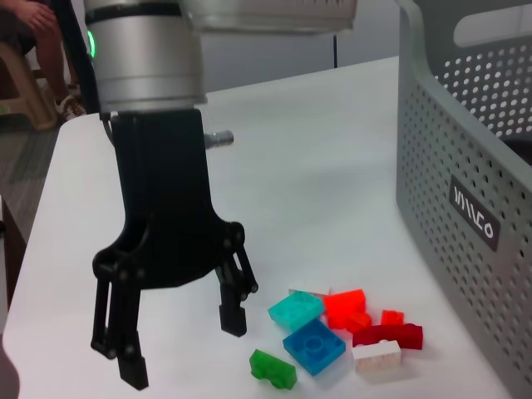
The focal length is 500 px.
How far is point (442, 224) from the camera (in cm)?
35.5
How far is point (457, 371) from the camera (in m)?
0.340
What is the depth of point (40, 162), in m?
2.140
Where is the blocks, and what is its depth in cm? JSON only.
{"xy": [330, 335], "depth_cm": 36.1}
